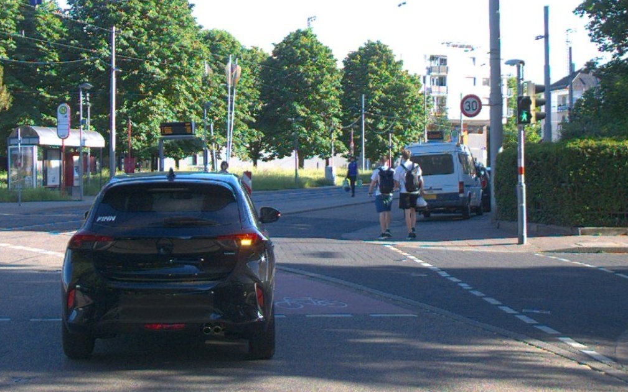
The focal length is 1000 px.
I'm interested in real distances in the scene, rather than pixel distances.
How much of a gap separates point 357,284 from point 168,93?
49671 millimetres

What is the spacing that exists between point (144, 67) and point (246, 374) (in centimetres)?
5116

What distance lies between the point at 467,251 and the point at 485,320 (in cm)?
880

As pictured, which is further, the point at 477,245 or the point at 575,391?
the point at 477,245

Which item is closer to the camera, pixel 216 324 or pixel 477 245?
pixel 216 324

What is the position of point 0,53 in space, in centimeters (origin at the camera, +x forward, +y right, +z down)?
(5603, -1785, -774)

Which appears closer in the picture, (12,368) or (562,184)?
(12,368)

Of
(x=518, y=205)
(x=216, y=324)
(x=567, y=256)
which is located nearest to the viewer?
(x=216, y=324)

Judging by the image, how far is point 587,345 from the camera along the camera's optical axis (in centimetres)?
884

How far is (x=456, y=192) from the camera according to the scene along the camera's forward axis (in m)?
29.3

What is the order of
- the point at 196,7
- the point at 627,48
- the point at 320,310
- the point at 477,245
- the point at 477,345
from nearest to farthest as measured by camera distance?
1. the point at 477,345
2. the point at 320,310
3. the point at 477,245
4. the point at 627,48
5. the point at 196,7

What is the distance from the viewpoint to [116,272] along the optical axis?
755 cm

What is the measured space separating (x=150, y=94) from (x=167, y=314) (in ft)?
174

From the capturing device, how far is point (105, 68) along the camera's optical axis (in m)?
56.4

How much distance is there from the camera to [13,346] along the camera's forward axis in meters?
8.43

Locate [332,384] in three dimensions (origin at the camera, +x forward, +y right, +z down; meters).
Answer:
(7.10, 0.13, 1.26)

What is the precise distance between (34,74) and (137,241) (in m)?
54.6

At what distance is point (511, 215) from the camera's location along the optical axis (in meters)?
24.4

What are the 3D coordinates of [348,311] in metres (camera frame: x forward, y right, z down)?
(10.58, 0.36, 1.15)

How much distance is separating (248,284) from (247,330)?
0.33 m

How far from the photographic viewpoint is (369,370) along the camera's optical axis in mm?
7591

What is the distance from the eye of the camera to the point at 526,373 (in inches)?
298

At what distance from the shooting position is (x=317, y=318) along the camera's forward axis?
33.2 ft
